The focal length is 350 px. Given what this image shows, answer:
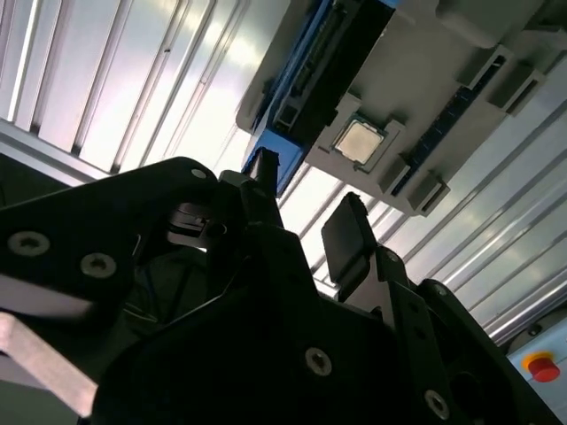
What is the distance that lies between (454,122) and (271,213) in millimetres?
238

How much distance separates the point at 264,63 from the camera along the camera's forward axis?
291mm

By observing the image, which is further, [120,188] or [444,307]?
[444,307]

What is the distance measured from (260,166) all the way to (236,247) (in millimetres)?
43

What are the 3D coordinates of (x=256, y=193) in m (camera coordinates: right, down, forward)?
(-0.009, -0.005, 0.117)

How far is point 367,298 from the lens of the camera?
0.11m

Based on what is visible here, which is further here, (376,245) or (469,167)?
(469,167)

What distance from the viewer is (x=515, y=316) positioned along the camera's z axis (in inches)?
17.27

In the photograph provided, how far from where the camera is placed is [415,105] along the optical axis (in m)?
0.30

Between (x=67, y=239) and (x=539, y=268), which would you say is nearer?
(x=67, y=239)

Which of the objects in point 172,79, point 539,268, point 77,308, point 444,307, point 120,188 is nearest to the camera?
point 77,308

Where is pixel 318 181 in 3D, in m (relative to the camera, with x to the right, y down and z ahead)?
(0.036, -0.029, 0.352)

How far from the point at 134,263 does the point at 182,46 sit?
0.27 m

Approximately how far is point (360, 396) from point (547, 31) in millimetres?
299

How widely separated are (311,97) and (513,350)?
0.45 meters

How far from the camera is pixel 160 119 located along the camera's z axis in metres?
0.33

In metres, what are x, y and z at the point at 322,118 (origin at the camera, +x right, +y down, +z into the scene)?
(0.018, -0.042, 0.162)

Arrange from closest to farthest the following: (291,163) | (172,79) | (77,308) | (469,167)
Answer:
(77,308) → (291,163) → (172,79) → (469,167)

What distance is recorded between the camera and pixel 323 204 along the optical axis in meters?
0.37

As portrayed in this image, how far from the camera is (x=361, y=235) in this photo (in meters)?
0.13

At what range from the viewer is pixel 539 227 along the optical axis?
1.214 feet

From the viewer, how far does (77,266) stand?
66 mm

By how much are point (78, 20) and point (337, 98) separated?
0.25 m
